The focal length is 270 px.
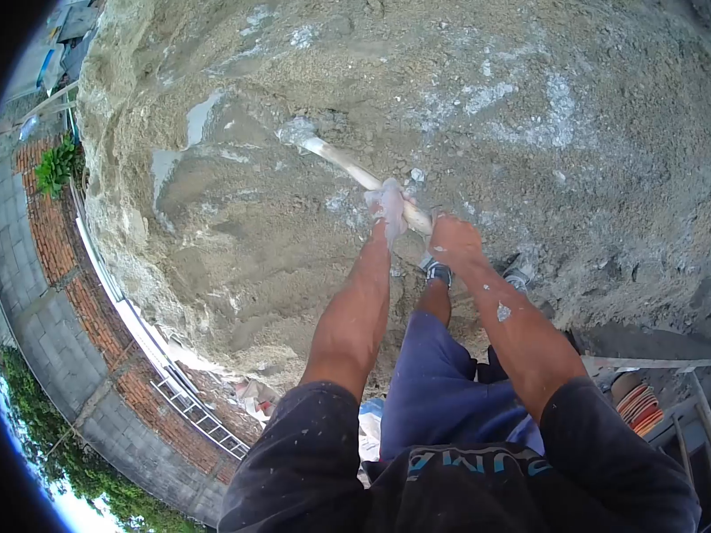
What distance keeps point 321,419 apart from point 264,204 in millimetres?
780

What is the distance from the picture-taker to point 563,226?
1.914ft

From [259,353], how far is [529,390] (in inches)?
32.38

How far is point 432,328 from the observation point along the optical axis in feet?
2.05

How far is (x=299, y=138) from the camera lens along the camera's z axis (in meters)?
0.65

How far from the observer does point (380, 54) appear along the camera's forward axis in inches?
21.30

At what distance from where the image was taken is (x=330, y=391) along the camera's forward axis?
25.0 cm

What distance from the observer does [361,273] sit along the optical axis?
39.2cm

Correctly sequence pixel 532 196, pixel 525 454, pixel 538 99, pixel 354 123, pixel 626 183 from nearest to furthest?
pixel 525 454, pixel 626 183, pixel 538 99, pixel 532 196, pixel 354 123

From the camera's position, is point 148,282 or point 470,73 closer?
point 470,73

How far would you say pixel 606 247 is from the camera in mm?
572

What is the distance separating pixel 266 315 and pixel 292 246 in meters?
0.26

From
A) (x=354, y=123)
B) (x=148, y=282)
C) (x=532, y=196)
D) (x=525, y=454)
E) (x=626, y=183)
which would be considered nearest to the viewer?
(x=525, y=454)

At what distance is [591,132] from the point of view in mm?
425

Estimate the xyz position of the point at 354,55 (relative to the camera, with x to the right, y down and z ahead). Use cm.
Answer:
(-2.2, -53.0, 53.8)

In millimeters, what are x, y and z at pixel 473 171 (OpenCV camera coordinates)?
(351, -287, 733)

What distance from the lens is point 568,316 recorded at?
811mm

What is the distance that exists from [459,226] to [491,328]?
0.18 metres

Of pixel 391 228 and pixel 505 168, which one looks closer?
pixel 391 228

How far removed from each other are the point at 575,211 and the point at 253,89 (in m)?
0.92

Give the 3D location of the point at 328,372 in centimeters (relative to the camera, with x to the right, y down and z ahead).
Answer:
(-3.1, 11.2, 27.6)

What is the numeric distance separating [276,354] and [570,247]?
99.7cm

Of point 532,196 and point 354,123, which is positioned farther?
point 354,123
